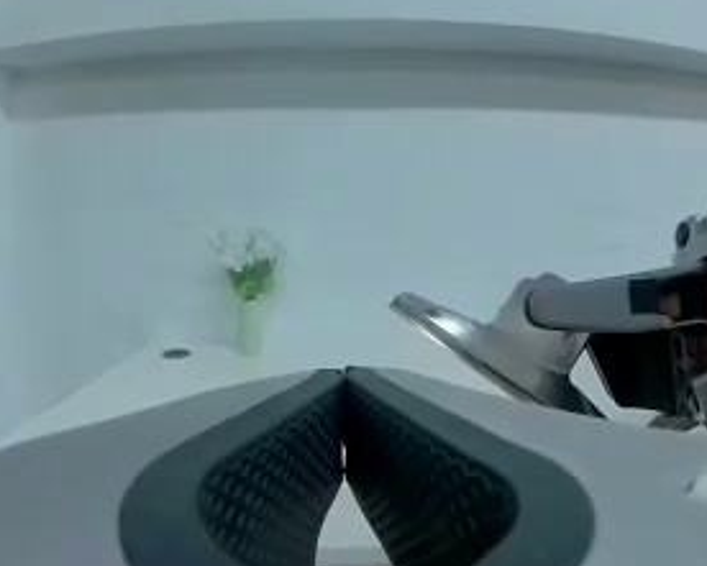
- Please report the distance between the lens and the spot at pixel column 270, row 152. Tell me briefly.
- 89.0 cm.
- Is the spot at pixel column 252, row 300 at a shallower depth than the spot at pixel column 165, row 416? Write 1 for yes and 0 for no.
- 0
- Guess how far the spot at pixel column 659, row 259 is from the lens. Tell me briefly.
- Looks like 99.0 cm.
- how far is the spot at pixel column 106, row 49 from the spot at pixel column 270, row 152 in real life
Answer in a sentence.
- It comes to 52.0 cm.
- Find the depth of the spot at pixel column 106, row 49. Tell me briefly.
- About 75.8 cm from the camera.
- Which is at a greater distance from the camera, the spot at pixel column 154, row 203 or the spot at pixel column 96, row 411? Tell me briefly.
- The spot at pixel column 154, row 203, I'd say.
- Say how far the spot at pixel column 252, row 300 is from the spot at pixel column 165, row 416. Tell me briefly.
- Looks like 80.5 cm.
